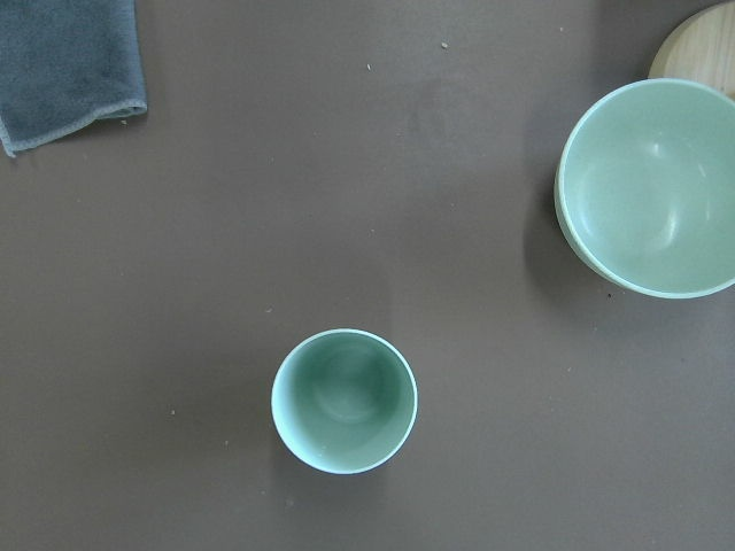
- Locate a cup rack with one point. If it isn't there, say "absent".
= absent
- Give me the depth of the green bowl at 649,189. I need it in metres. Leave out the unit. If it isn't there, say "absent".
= 0.363
